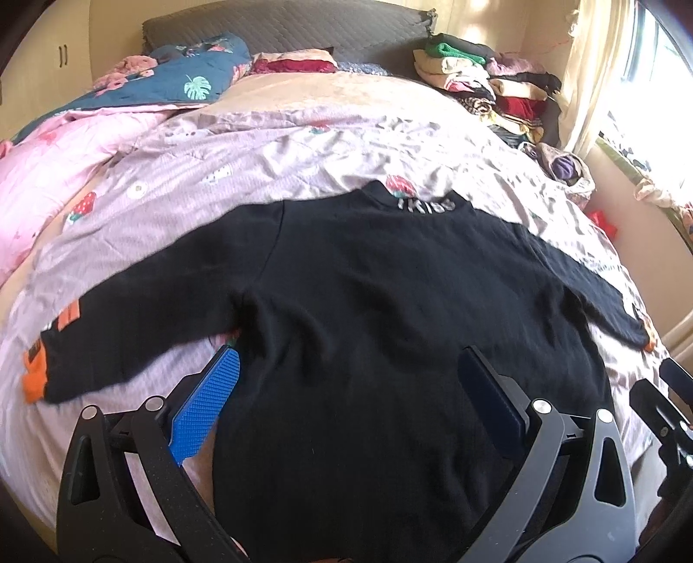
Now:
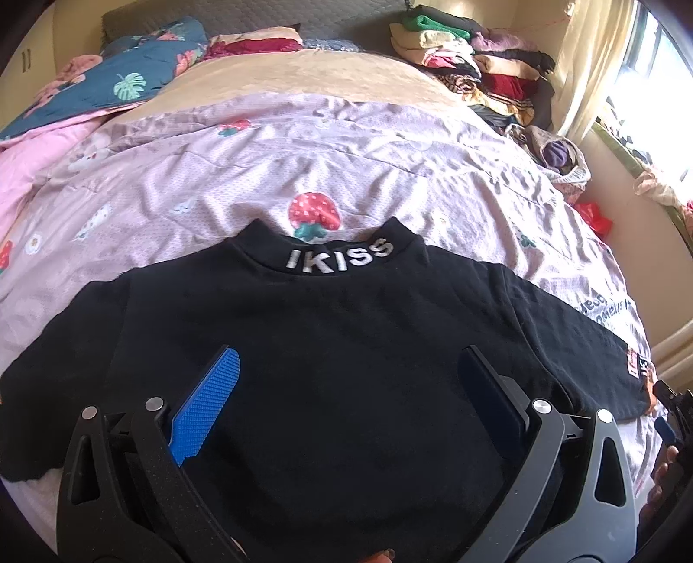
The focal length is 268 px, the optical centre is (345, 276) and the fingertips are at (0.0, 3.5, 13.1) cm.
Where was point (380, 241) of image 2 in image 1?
[447, 201]
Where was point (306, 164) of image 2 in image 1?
[385, 158]
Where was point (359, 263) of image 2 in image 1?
[438, 210]
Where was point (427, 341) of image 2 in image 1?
[482, 252]
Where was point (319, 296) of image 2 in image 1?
[421, 221]
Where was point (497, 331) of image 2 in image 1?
[522, 255]
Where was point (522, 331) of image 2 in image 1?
[538, 258]
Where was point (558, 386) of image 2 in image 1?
[569, 289]
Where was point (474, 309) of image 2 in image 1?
[505, 241]
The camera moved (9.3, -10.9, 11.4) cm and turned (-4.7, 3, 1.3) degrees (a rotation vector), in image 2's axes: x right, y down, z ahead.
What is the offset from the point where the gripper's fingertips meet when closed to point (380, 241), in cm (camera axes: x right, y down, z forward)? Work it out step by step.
In image 1: (447, 201)
Lens distortion: too large to triangulate
Estimated depth: about 24.0 cm
Right of the camera = (x - centre x) * depth / focal length = (380 - 345) * 24.0 / 268 = 3.1 cm
Down from the camera = (y - centre y) * depth / focal length = (241 - 276) * 24.0 / 268 = -3.1 cm
From the fingertips = (right, down, depth) - fingertips = (3.1, -3.1, 24.0) - (0.0, 3.5, 13.1) = (3.1, -6.6, 10.9) cm
Between the fingers? no
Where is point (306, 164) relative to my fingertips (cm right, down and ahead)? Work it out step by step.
In image 1: (385, 158)
Lens distortion: too large to triangulate
Estimated depth: about 31.5 cm
Right of the camera: about -5.0 cm
Down from the camera: about -14.2 cm
From the fingertips = (right, down, depth) - fingertips = (-5.0, -14.2, 31.5) - (0.0, 3.5, 13.1) = (-5.0, -17.7, 18.4) cm
Between the fingers? no
